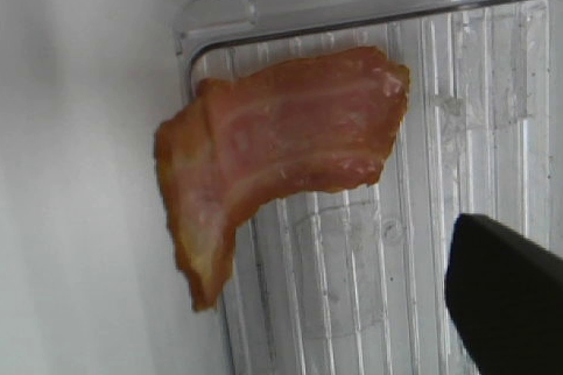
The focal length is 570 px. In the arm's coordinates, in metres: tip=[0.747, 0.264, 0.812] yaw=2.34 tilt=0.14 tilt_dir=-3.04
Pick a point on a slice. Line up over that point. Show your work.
Slice: at (298, 126)
Where the gripper would land: (216, 252)
Gap right in the picture ≈ 0.035 m
Gap up in the picture ≈ 0.008 m
Picture right, in the arm's axes = (cos(yaw), sin(yaw)) = (cos(2.34), sin(2.34)) = (-0.696, 0.718)
Picture up, in the arm's axes = (-sin(yaw), cos(yaw)) = (-0.718, -0.696)
Move = gap right × picture right + gap up × picture up = 0.035 × (-0.696, 0.718) + 0.008 × (-0.718, -0.696) = (-0.030, 0.020) m
New position = tip + move = (0.747, 0.264) + (-0.030, 0.020) = (0.717, 0.284) m
Length of the move = √((-0.030)² + 0.020²) = 0.036 m
Lined up already (within 0.02 m)? 0.036 ≥ 0.02, so no
